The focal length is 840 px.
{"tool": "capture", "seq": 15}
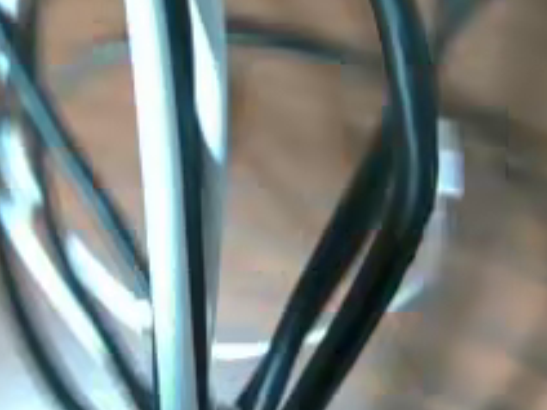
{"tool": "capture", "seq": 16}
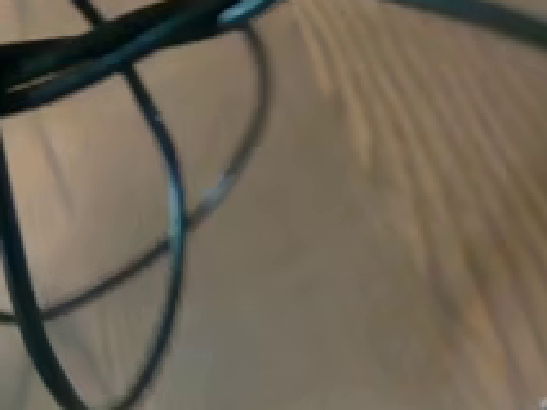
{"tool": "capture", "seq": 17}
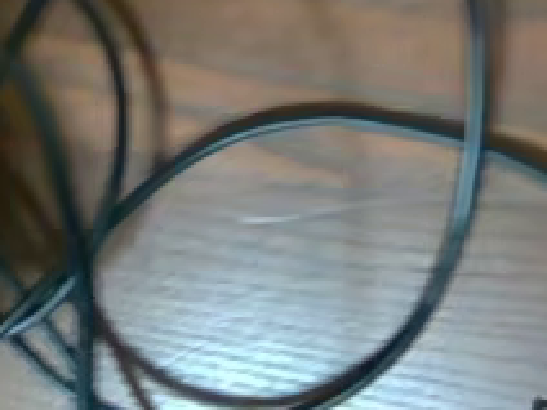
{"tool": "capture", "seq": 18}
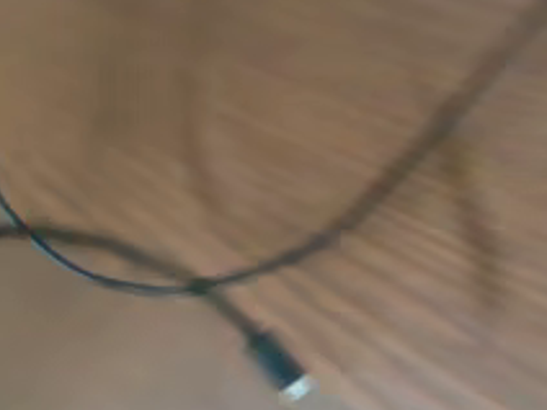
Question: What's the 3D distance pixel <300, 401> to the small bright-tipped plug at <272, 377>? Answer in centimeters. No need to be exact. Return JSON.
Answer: {"result_cm": 2}

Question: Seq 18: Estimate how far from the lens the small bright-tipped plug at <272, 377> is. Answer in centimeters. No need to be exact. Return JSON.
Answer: {"result_cm": 42}

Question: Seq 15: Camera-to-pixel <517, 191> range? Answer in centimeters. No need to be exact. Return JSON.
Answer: {"result_cm": 27}

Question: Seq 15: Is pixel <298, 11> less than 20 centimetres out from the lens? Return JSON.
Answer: {"result": false}

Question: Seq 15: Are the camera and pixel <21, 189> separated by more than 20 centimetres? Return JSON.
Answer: {"result": true}

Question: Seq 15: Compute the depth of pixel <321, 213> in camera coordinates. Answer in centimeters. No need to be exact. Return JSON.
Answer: {"result_cm": 28}

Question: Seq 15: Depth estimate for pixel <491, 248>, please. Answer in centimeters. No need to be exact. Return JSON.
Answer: {"result_cm": 27}

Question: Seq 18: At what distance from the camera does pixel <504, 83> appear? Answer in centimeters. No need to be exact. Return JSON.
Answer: {"result_cm": 40}

